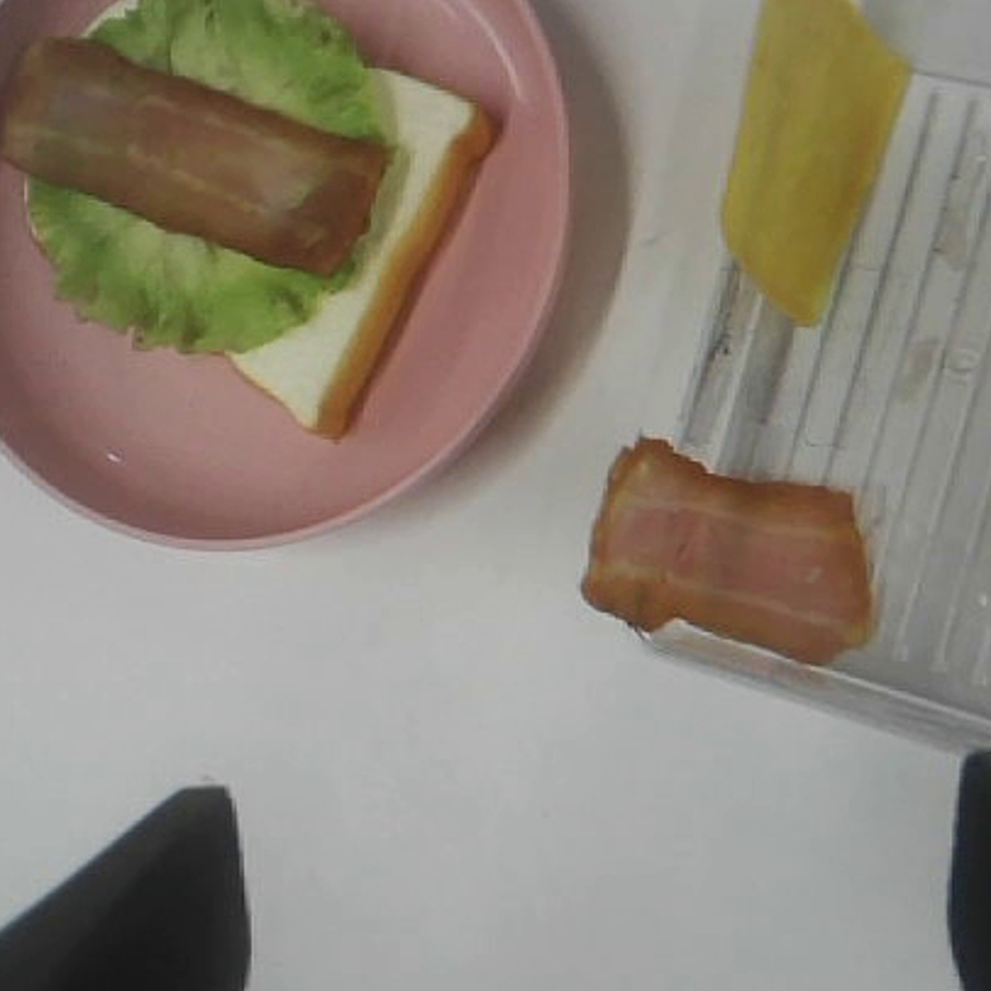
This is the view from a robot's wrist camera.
<question>If this picture were projected onto a translucent screen, which side would the yellow cheese at <828, 84> be on for someone watching from behind it: right or left?</question>
<answer>left</answer>
<question>Viewing the camera frame correctly, on which side of the gripper is the yellow cheese at <828, 84>, right or left?</question>
<answer>right</answer>
